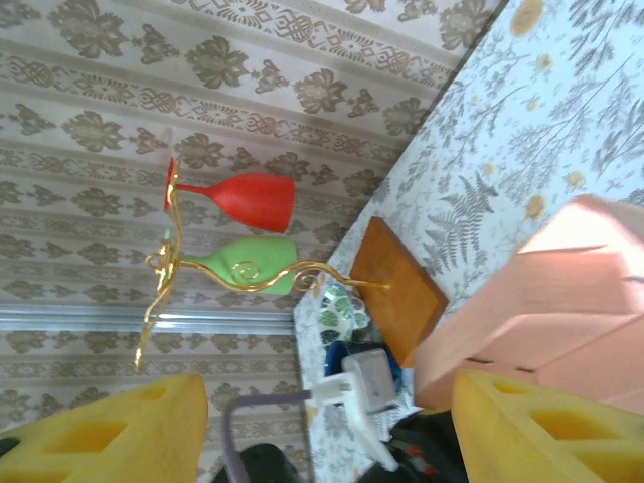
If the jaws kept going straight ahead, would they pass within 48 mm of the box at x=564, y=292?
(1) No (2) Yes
(1)
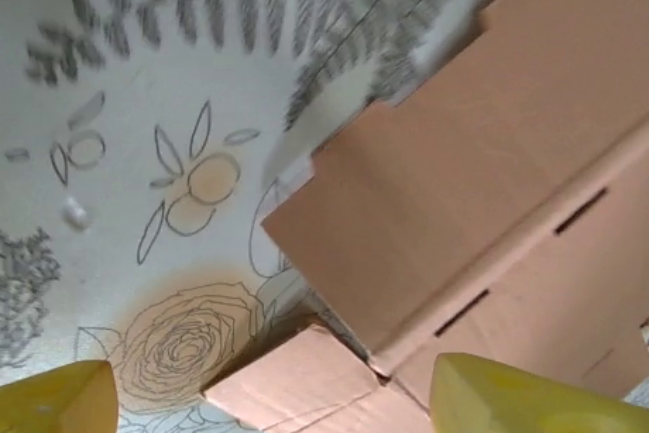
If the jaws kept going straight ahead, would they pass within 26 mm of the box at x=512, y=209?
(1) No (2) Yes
(1)
